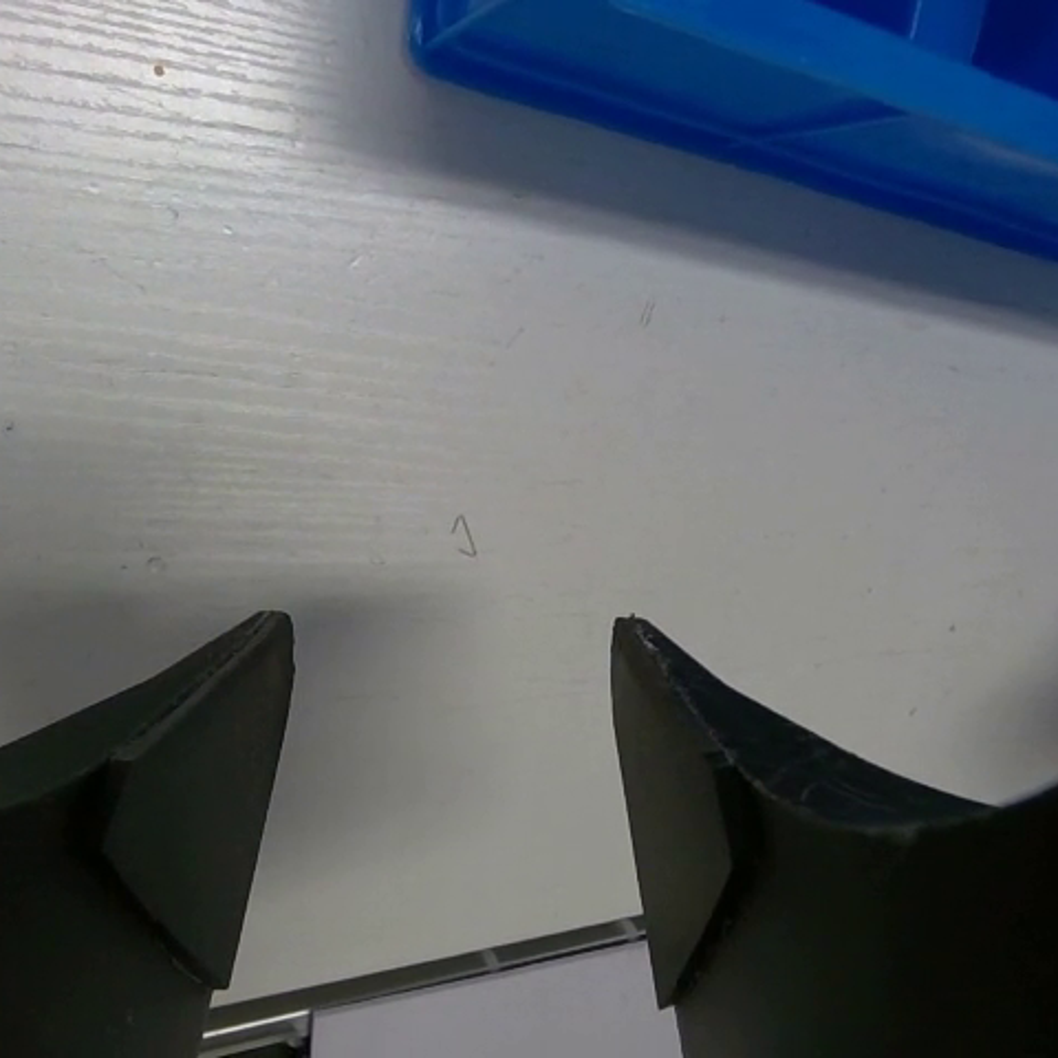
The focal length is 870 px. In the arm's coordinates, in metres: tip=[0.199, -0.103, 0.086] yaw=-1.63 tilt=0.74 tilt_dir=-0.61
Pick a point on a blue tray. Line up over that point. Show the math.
Blue tray: pixel (1032, 126)
Going straight down, the gripper lands at: (327, 527)
Error right in the picture ≈ 0.113 m
Error up in the picture ≈ 0.086 m
Picture right, in the arm's axes = (cos(yaw), sin(yaw)) = (cos(-1.63), sin(-1.63)) = (-0.059, -0.998)
Picture up, in the arm's axes = (-sin(yaw), cos(yaw)) = (0.998, -0.059)
Move = error right × picture right + error up × picture up = 0.113 × (-0.059, -0.998) + 0.086 × (0.998, -0.059) = (0.079, -0.118) m
Target = tip + move = (0.199, -0.103) + (0.079, -0.118) = (0.278, -0.221) m
Distance to move = √(0.079² + (-0.118)²) = 0.142 m
Lined up before moving (within 0.02 m)? 0.142 ≥ 0.02, so no
